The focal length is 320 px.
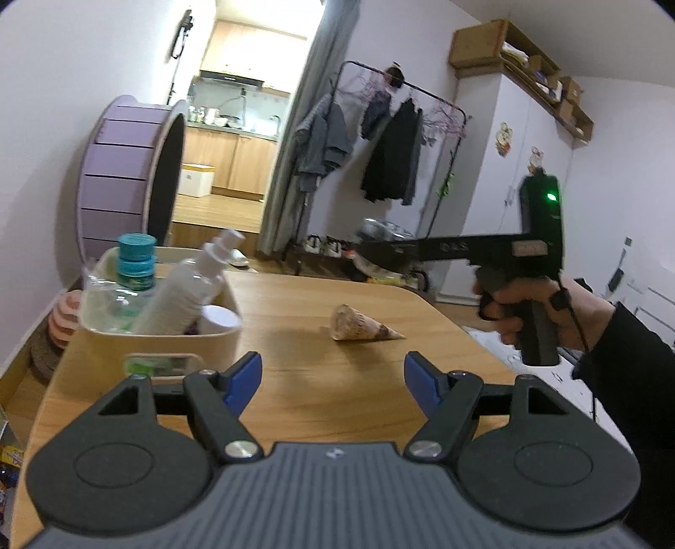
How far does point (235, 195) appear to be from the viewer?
3.407m

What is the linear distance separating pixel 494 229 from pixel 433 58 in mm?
1477

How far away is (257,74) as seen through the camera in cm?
309.1

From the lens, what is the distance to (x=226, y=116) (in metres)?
3.309

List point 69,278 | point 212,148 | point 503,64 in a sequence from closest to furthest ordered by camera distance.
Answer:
point 69,278
point 503,64
point 212,148

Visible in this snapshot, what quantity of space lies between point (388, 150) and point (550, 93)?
5.390 ft

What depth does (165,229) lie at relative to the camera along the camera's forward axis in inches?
60.40

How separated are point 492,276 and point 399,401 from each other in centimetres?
15.6

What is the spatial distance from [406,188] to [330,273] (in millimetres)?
823

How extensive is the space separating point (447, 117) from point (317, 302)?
214.9cm

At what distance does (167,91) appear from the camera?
75.29 inches

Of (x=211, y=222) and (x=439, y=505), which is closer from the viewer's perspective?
(x=439, y=505)

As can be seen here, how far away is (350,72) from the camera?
5.783 feet

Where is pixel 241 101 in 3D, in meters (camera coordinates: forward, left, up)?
(3.400, 1.172, 2.294)

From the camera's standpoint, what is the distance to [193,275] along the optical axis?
0.667ft

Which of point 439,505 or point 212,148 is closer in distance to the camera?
point 439,505

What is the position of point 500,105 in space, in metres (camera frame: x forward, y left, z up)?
(1.778, -1.207, 1.281)

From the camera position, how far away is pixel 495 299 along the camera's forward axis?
0.260 m

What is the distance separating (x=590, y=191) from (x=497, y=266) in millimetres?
2928

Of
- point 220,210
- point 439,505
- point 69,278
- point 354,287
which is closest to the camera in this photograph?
point 439,505

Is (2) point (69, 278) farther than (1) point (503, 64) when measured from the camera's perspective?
No

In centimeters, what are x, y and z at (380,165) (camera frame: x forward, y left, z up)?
(195.1, -30.6, 76.6)

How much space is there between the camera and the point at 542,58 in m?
1.567
